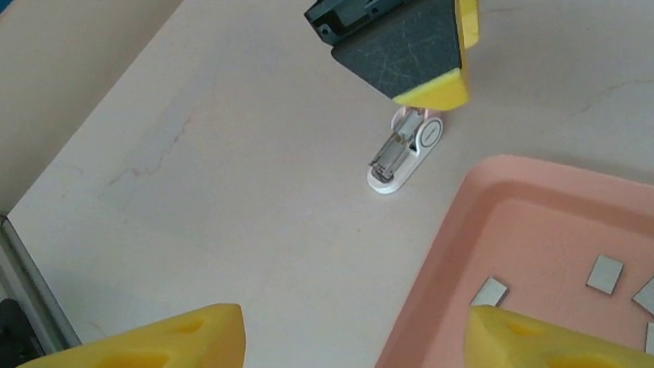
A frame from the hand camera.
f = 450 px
> Should the TCP slide left or right to align with the pink tray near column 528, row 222?
right
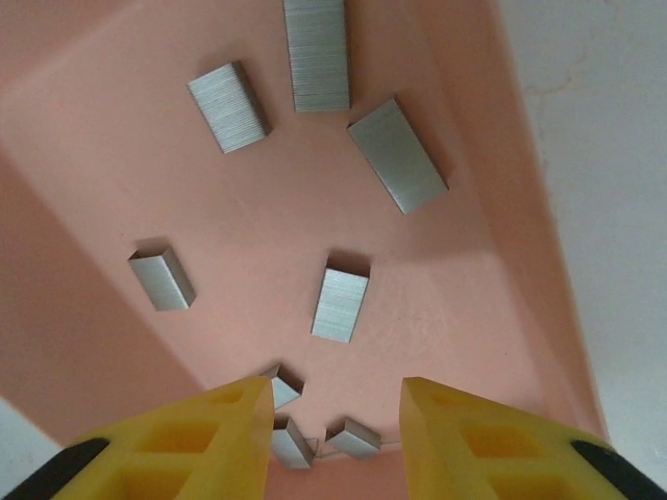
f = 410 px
> Should the TCP slide left or right to align with the pale grey staple strip near column 383, row 134?
right
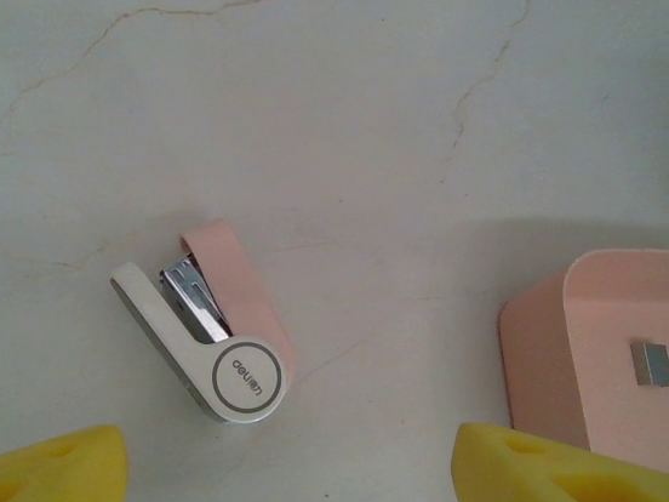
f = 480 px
> Should the TCP slide left or right to align with the small stapler?
left
